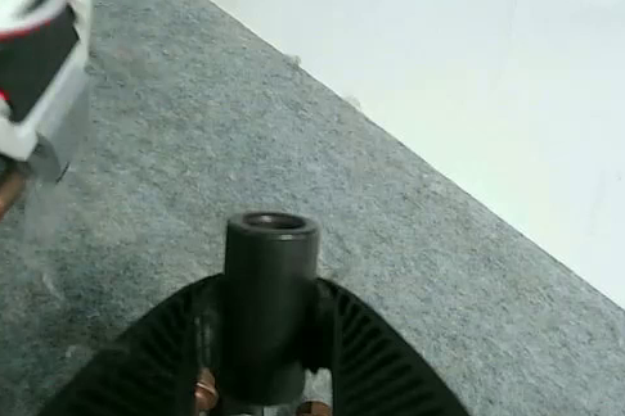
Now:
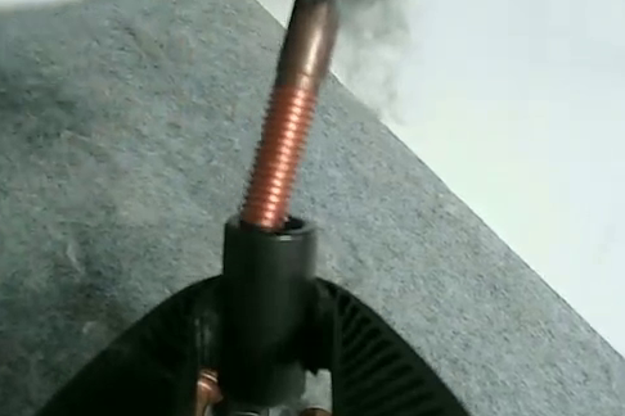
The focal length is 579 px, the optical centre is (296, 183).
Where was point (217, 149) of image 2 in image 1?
[190, 159]
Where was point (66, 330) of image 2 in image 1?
[50, 357]
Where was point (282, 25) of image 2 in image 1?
[246, 26]
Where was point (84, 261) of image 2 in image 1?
[62, 286]
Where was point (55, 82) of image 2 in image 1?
hidden
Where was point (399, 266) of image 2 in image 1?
[388, 250]
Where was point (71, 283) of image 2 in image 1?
[51, 310]
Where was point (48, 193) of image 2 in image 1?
[20, 224]
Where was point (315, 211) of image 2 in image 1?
[298, 207]
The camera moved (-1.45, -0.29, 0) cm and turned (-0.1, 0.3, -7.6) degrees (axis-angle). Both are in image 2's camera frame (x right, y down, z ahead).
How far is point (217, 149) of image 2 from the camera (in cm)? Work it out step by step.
Match in image 1: (190, 159)
Lens distortion: small
With the camera's turn undone = (190, 159) rotated by (0.1, -0.3, 7.6) degrees = (191, 144)
Parallax in x = 191 - 217 = -26 px
Pixels from centre = 191 - 296 = -105 px
Depth = (focal length · move right - pixels from centre · move ahead) / parallax = (579 · (-1.45) - (-105) · 0) / (-26) = (-839.55 - 0) / (-26) = -839.55 / (-26) = 32.3 cm
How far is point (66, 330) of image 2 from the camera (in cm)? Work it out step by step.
Match in image 1: (50, 357)
Lens distortion: small
With the camera's turn undone = (50, 357) rotated by (0.1, -0.3, 7.6) degrees = (26, 322)
Parallax in x = 26 - 66 = -40 px
Pixels from centre = 26 - 296 = -270 px
Depth = (focal length · move right - pixels from centre · move ahead) / parallax = (579 · (-1.45) - (-270) · 0) / (-40) = (-839.55 - 0) / (-40) = -839.55 / (-40) = 21.0 cm
